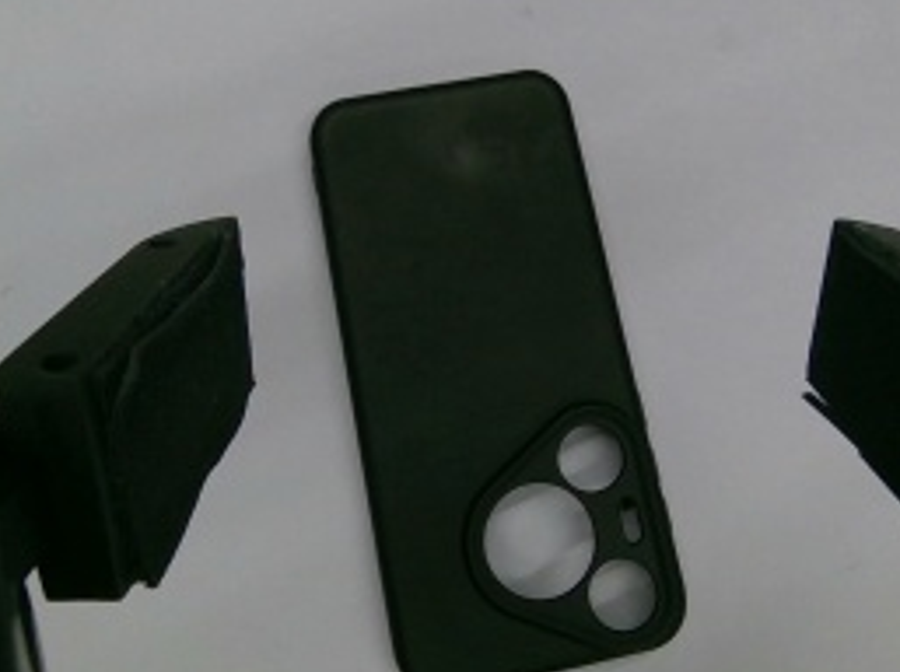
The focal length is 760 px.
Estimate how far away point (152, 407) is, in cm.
7.4
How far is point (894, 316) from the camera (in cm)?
7.9
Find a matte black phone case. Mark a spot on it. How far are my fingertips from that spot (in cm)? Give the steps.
Where the fingertips would meet: pixel (551, 276), depth ≈ 11.2 cm
Matte black phone case: pixel (485, 369), depth ≈ 20.9 cm
Ahead = object depth − fingertip depth = 20.9 − 11.2 = 9.7 cm
Right of the fingertips ≈ -0.9 cm
Down from the fingertips ≈ 2.7 cm
Distance = √(ahead² + right² + down²) = √(9.7² + (-0.9)² + 2.7²) = 10.1 cm
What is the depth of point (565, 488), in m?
0.202
